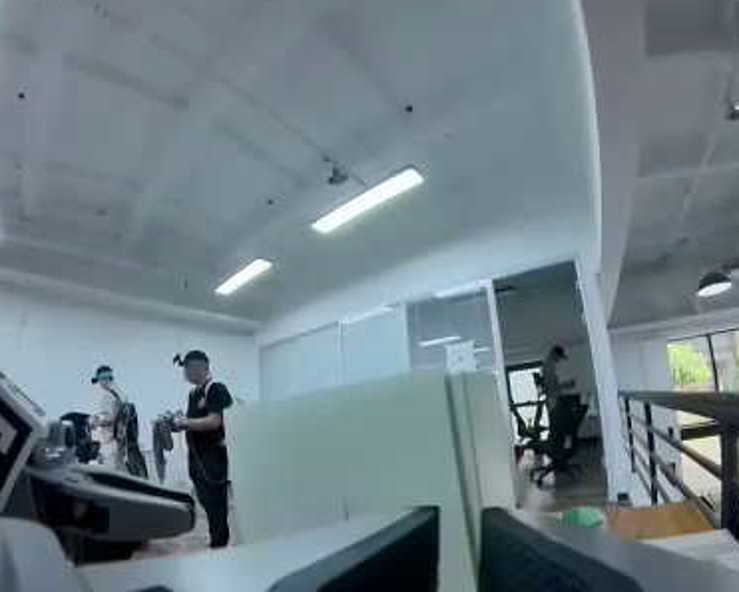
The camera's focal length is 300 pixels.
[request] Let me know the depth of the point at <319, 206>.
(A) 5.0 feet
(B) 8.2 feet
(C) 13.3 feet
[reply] C
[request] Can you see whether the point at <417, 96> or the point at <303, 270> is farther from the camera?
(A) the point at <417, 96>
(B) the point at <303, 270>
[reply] B
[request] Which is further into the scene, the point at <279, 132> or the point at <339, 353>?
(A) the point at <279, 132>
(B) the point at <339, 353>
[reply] B
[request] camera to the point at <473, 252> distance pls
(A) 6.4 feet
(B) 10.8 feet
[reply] B
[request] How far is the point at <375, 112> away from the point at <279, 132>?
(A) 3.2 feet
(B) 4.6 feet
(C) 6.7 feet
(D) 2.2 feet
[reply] A
